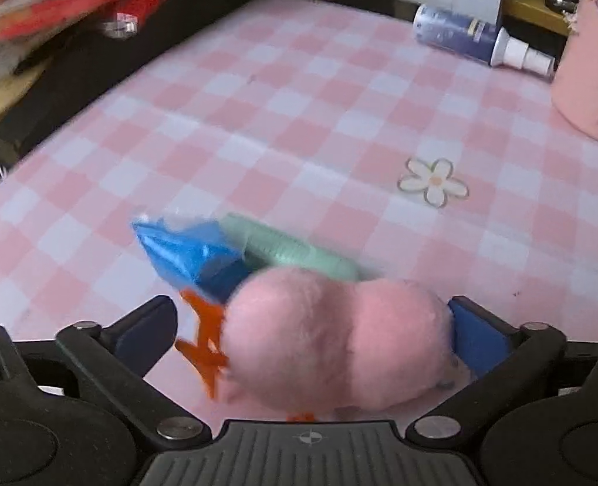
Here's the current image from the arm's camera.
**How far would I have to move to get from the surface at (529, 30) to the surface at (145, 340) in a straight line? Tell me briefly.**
Approximately 375 millimeters.

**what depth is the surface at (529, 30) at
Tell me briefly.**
About 310 millimeters.

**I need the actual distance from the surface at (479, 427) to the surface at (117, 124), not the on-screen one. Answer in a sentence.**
It comes to 289 millimeters.

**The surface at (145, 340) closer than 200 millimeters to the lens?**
yes

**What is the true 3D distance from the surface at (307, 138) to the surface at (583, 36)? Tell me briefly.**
approx 203 millimeters

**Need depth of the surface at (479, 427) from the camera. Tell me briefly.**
About 60 millimeters from the camera.

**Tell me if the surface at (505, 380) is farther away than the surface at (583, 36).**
no

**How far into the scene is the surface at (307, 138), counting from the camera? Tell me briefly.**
Somewhere near 262 millimeters.

